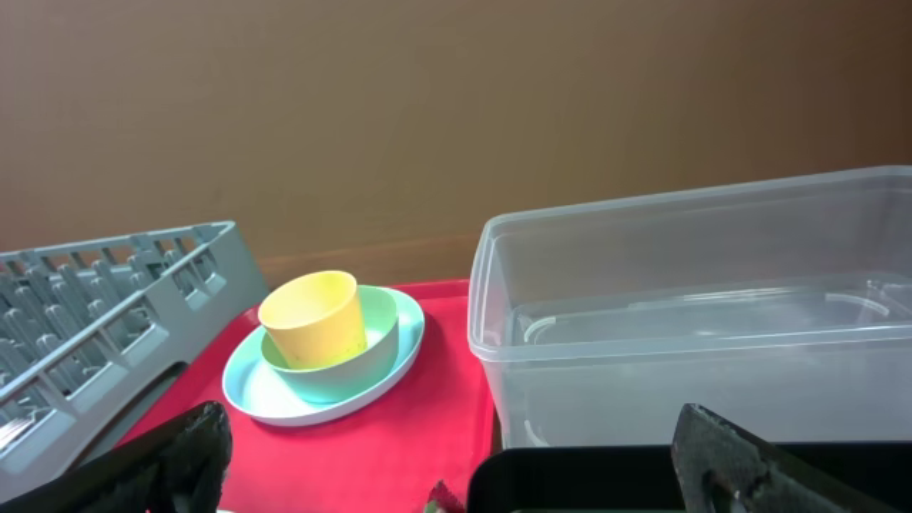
In this image, the farther of the pale blue plate at (261, 396) and the yellow cup from the gripper's fingertips is the pale blue plate.
To come in line with the gripper, the pale green bowl at (337, 382) has to travel across the image to the right.
